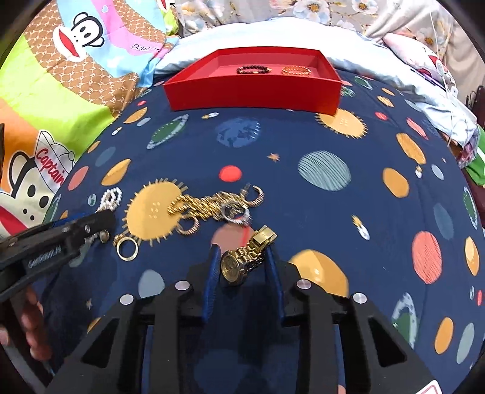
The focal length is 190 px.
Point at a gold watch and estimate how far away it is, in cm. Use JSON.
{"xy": [239, 262], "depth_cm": 11.0}
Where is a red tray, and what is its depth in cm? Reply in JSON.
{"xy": [209, 82], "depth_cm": 20.2}
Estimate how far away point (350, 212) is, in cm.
13.3
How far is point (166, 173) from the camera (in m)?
0.180
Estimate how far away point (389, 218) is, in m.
0.124
